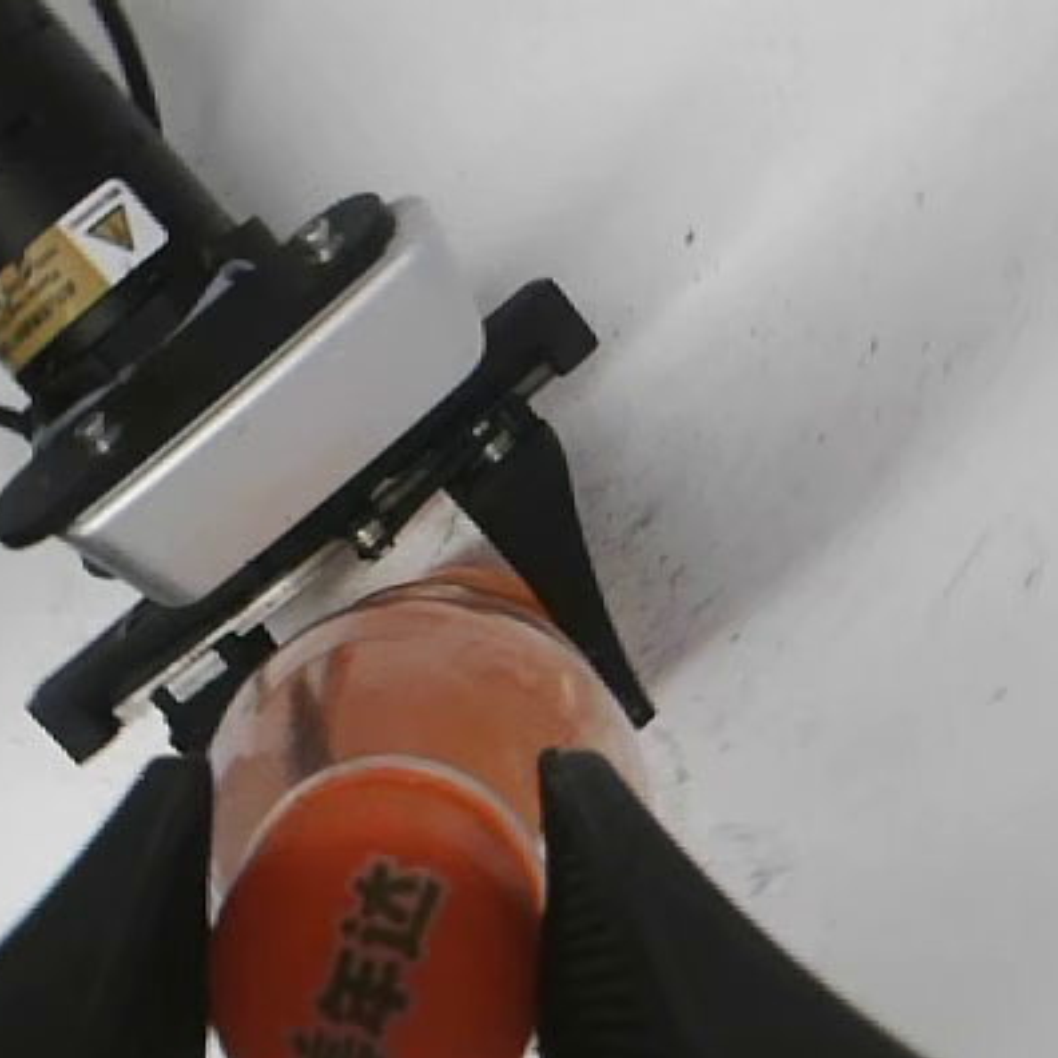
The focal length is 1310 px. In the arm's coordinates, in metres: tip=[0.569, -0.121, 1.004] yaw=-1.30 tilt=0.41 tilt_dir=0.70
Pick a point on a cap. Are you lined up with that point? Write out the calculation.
Cap: pixel (370, 992)
Where the gripper would land: (381, 868)
Error right in the picture ~ 0.002 m
Error up in the picture ~ -0.004 m
Picture right, in the arm's axes = (cos(yaw), sin(yaw)) = (cos(-1.30), sin(-1.30)) = (0.267, -0.964)
Picture up, in the arm's axes = (-sin(yaw), cos(yaw)) = (0.964, 0.267)
Move = error right * picture right + error up * picture up = 0.002 * (0.267, -0.964) + (-0.004) * (0.964, 0.267) = (-0.003, -0.003) m
Goal = tip + move = (0.569, -0.121) + (-0.003, -0.003) = (0.566, -0.124) m
Distance to move = sqrt((-0.003)**2 + (-0.003)**2) = 0.004 m
Lined up (within 0.02 m)? 0.004 < 0.02, so yes
